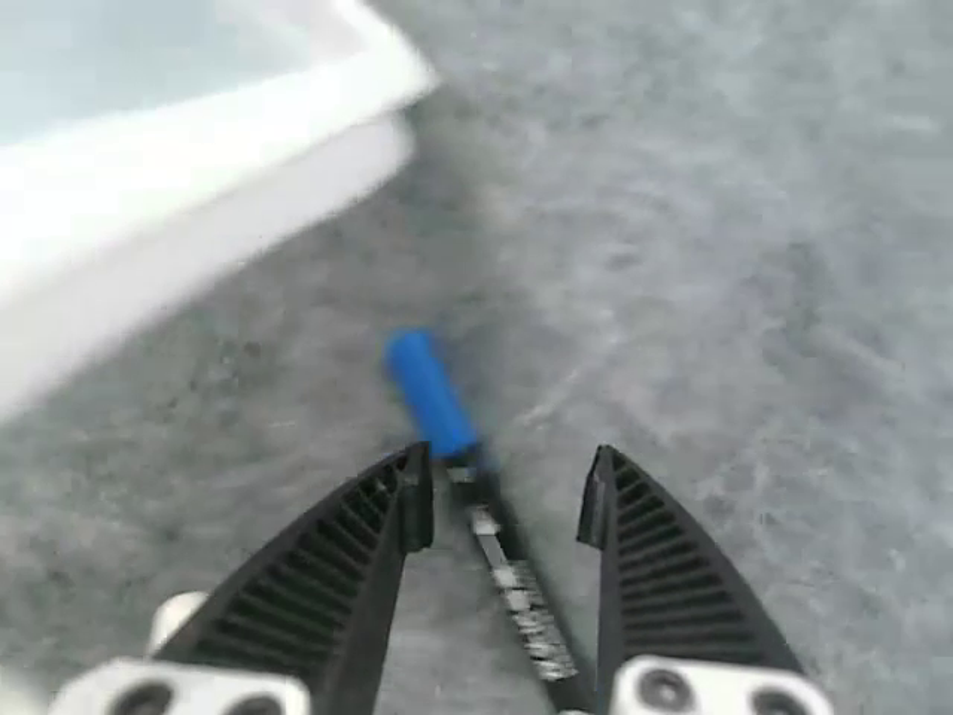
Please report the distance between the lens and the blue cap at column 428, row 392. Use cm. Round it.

14 cm

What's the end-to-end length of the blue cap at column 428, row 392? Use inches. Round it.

1 in

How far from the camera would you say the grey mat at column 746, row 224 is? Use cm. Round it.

16 cm

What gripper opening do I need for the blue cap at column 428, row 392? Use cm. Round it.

1 cm

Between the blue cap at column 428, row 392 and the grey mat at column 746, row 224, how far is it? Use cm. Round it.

9 cm

